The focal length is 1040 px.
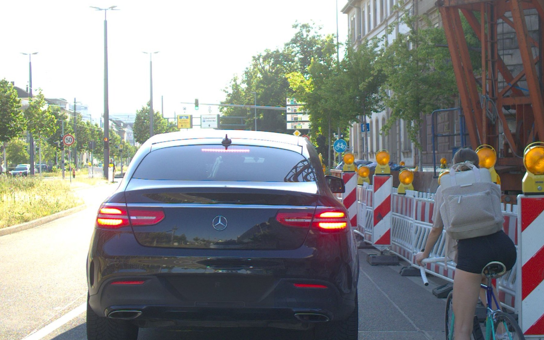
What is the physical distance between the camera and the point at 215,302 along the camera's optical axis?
6994mm

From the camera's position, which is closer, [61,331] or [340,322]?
[340,322]

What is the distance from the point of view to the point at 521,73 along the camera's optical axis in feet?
57.6

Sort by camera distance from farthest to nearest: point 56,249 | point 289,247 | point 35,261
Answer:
1. point 56,249
2. point 35,261
3. point 289,247

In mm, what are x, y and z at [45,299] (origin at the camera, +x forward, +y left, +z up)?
(10951, 2374, -1352)

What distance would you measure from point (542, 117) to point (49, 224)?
11.9 metres

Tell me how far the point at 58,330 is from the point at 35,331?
20 centimetres

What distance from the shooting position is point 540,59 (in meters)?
17.3

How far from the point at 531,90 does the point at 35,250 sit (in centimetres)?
856

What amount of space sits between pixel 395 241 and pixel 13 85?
38.2 m

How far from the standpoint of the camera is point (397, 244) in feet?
50.4

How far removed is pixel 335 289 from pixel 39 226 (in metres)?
16.0

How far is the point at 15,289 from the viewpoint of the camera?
466 inches

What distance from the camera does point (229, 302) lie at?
6983mm

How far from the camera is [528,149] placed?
52.0ft

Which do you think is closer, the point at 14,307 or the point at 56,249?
the point at 14,307

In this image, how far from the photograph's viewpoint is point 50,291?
11657 millimetres

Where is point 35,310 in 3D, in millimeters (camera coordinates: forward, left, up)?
(10332, 2337, -1383)

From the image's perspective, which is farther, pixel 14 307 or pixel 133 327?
pixel 14 307

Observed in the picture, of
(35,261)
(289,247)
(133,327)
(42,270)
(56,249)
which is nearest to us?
(289,247)

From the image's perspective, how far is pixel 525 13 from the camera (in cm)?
1459

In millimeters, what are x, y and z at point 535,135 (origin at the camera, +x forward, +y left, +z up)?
(15780, -3979, 524)

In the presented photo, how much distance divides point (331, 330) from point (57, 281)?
5.82 metres
